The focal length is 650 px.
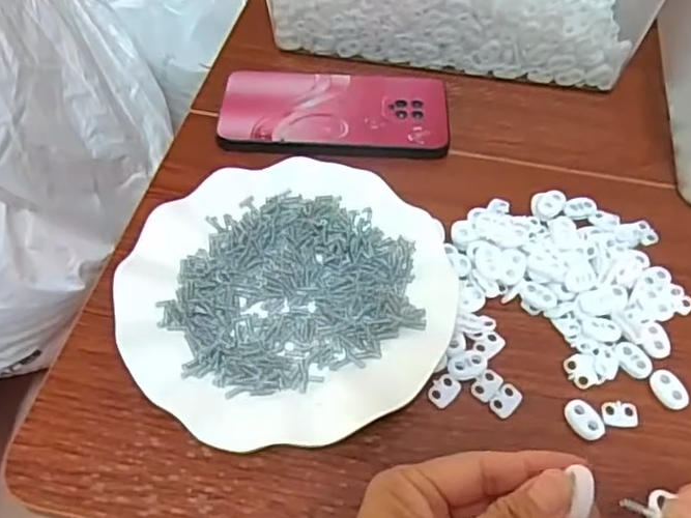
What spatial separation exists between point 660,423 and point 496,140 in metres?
0.232

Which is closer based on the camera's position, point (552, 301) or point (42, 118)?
point (552, 301)

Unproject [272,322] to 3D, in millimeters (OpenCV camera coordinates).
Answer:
(-41, 36, 373)

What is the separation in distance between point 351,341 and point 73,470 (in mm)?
156

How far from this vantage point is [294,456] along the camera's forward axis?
336mm

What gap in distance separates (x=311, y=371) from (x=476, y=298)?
0.105 m

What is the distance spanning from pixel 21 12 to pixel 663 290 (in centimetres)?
61.9

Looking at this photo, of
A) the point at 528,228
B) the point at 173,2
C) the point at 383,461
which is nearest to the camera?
the point at 383,461

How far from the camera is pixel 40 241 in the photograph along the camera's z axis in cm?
71.6

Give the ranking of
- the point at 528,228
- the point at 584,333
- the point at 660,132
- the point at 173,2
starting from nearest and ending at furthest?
the point at 584,333
the point at 528,228
the point at 660,132
the point at 173,2

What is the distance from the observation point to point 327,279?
15.33 inches

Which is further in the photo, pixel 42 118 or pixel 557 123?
pixel 42 118

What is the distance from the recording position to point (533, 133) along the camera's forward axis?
490mm

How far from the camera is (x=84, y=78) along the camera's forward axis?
2.268 ft

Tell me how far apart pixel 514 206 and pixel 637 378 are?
0.447 ft

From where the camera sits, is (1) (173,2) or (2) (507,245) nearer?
(2) (507,245)

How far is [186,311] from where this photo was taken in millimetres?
370

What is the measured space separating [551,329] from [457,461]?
0.430 feet

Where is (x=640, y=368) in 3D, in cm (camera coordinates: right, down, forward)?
(16.4, 6.1, 36.0)

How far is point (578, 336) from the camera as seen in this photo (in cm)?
37.4

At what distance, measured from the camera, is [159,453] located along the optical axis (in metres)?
0.338

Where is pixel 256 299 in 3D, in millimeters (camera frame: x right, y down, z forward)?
(-52, 24, 383)

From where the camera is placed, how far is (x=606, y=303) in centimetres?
38.3
